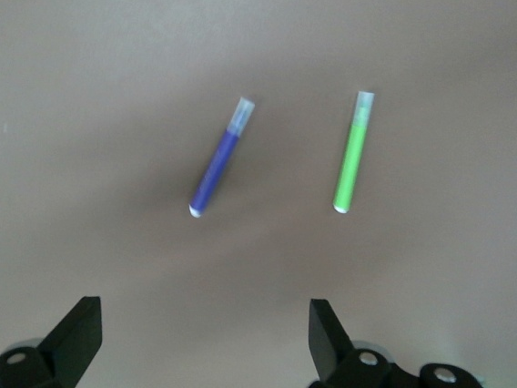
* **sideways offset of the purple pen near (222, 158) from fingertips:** 4 mm to the right.
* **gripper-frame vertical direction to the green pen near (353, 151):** Up.
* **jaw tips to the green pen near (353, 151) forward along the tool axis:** 206 mm.
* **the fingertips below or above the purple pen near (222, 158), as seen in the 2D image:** Below.
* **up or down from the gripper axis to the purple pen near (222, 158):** Up.
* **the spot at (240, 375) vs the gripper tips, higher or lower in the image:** Lower.
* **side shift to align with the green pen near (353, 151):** 139 mm to the right.
